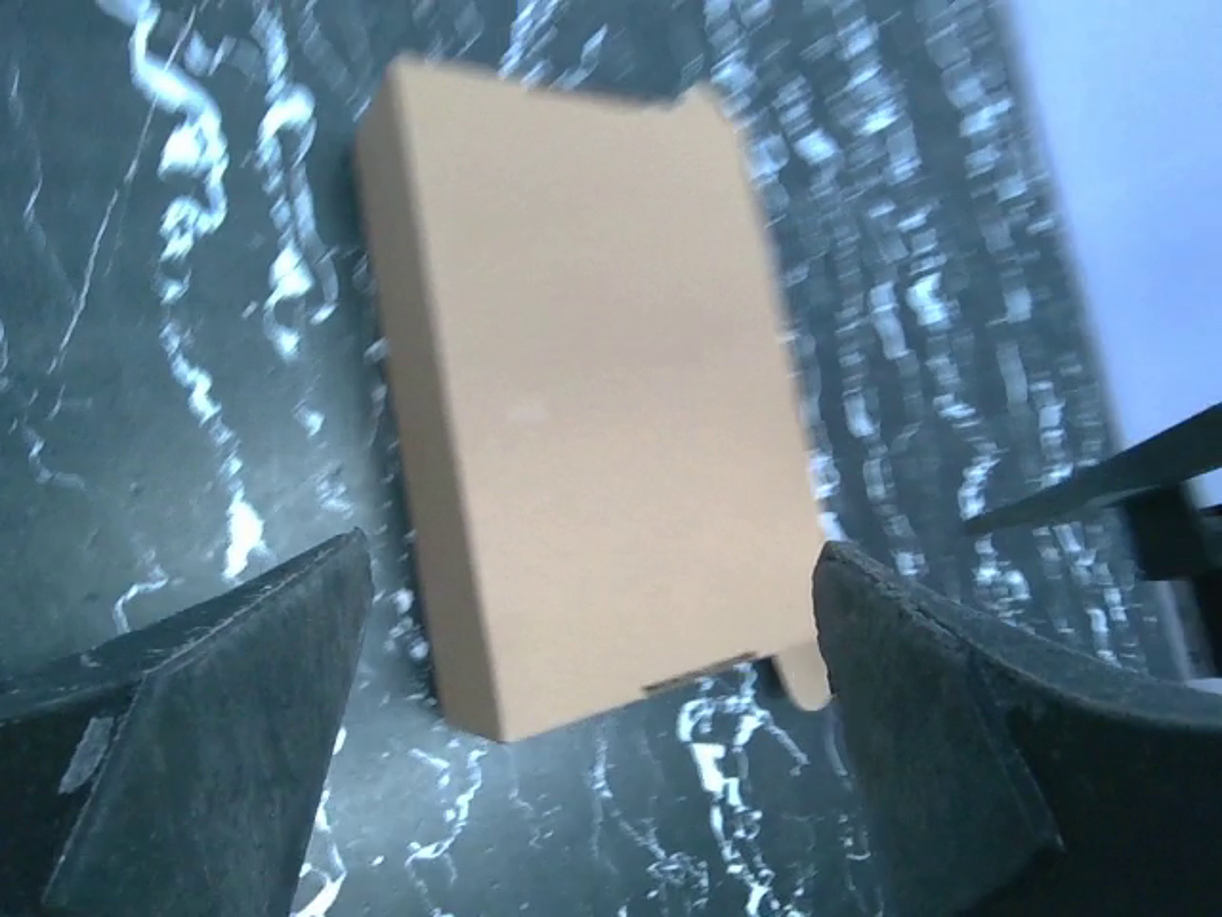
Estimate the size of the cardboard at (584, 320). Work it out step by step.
Real size ≈ 25.4 cm
Edge pixels: (549, 91), (642, 695)
Size in pixels = √((642 − 549)² + (695 − 91)²) = 611 px
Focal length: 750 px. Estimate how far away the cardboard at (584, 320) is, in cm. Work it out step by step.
Distance from the camera = focal length × real size / size in pixels = 750 × 25.4 / 611 = 31.2 cm
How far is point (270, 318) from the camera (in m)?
0.304
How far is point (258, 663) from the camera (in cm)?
10.0
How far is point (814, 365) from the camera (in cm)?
47.1
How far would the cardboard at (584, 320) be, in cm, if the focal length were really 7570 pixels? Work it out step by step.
Distance from the camera = focal length × real size / size in pixels = 7570 × 25.4 / 611 = 314.7 cm
